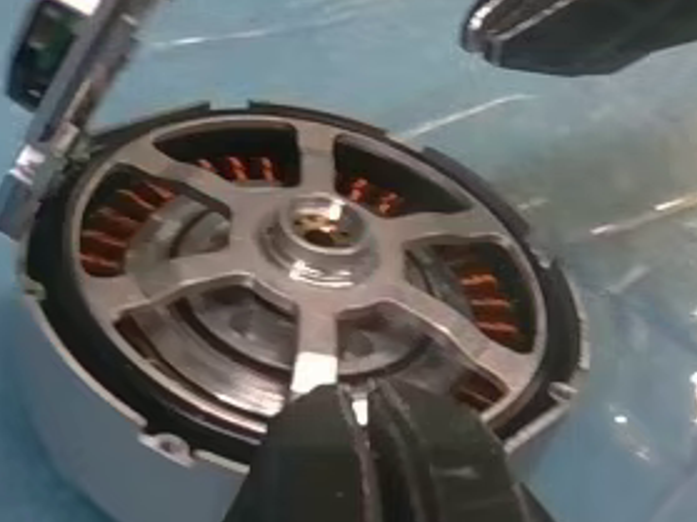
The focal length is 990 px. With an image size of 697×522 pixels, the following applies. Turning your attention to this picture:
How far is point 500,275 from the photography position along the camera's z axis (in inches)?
6.89

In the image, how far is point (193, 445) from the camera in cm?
13.2

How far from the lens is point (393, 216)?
0.594ft

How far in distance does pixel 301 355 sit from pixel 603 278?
0.408ft

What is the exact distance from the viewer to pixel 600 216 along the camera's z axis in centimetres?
27.0

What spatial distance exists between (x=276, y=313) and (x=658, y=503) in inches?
3.65

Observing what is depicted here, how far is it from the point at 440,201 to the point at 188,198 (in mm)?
48

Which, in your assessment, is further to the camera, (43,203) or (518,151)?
(518,151)

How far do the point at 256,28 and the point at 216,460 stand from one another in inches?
7.88

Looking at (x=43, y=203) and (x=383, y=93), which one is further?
(x=383, y=93)

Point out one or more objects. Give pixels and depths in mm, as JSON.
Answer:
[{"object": "spoked rotor", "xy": [301, 285], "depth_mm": 154}]

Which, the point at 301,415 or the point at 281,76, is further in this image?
the point at 281,76

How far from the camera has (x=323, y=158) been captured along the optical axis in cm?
18.1

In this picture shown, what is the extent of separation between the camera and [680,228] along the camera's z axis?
0.276 meters

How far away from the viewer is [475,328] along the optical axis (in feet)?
0.527

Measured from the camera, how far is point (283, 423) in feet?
0.276

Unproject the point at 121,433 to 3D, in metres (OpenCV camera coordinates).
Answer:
(-0.031, 0.024, 0.131)

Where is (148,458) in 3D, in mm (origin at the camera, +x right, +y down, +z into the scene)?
(-27, 27, 131)
